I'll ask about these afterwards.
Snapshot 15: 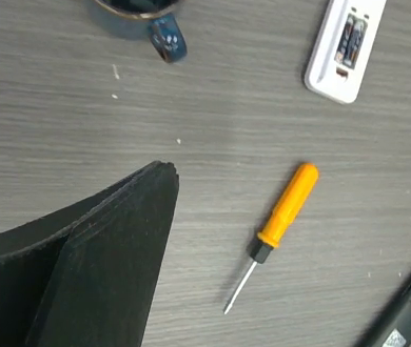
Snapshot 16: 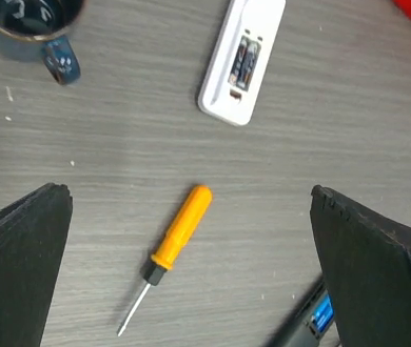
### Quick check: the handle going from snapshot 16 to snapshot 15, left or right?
right

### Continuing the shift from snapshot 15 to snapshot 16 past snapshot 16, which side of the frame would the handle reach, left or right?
left

